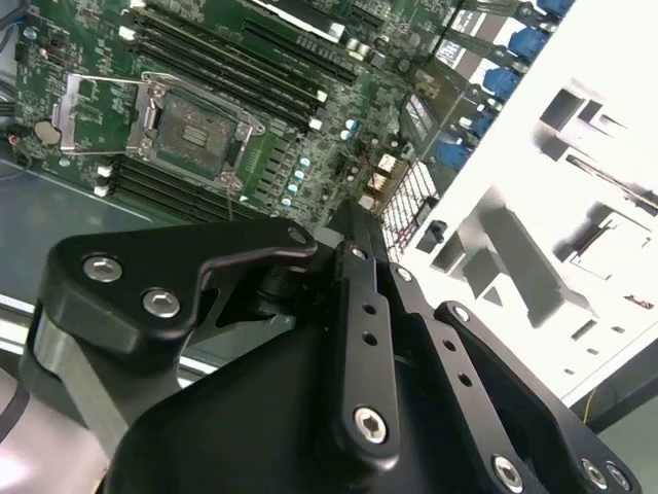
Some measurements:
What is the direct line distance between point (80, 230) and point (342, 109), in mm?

236 millimetres.

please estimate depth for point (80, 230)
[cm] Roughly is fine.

33 centimetres.

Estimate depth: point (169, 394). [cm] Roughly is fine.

7 centimetres.

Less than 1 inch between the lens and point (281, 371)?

Nope.

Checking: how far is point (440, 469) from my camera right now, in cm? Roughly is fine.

7 centimetres.

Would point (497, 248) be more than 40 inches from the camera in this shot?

Nope.

